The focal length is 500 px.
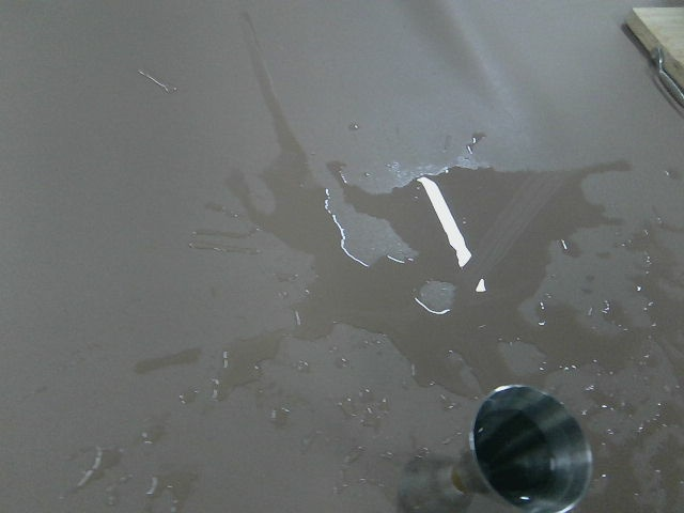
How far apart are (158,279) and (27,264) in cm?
8.2

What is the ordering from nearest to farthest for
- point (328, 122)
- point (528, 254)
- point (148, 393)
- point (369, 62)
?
point (148, 393), point (528, 254), point (328, 122), point (369, 62)

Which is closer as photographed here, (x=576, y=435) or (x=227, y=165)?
(x=576, y=435)

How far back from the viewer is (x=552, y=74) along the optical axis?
495 mm

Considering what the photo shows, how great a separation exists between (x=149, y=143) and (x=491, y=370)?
296 mm

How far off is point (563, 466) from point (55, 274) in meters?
0.303

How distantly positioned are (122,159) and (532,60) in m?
0.400

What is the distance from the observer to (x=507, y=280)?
361 millimetres

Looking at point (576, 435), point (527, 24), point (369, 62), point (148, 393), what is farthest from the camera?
point (527, 24)

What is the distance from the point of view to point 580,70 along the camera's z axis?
1.657 ft

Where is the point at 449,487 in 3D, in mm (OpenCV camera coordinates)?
(61, 130, 282)

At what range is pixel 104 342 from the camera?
0.974 feet

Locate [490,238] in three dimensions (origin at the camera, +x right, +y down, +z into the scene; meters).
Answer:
(0.112, -0.016, 0.378)

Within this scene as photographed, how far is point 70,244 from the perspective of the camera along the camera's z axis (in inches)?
12.83

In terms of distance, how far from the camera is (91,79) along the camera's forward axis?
1.319ft

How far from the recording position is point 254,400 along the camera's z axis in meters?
0.293

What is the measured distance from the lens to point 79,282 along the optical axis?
0.314 meters

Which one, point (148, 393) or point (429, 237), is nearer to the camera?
point (148, 393)

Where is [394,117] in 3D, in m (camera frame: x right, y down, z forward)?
(0.045, -0.124, 0.431)

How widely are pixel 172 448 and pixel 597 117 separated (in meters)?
0.458

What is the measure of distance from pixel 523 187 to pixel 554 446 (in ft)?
0.846

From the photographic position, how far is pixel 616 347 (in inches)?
13.62

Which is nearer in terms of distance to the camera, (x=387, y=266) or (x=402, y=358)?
(x=402, y=358)
